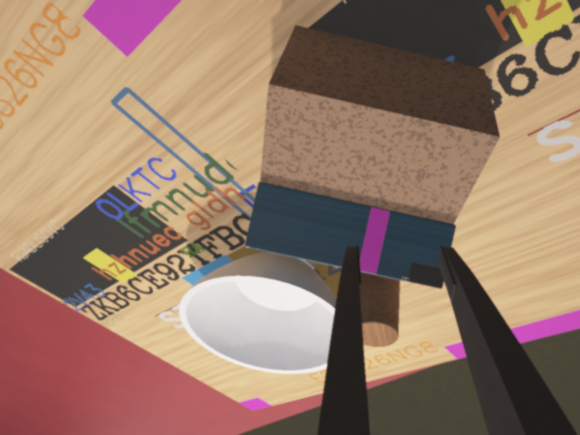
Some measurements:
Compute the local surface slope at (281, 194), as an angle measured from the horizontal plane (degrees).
roughly 44°

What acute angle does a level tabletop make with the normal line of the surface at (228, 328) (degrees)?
roughly 31°

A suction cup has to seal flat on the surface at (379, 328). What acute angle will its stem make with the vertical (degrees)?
roughly 1°

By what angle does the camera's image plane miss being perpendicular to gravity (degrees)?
roughly 46°

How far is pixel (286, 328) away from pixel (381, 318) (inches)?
roughly 4.3 inches

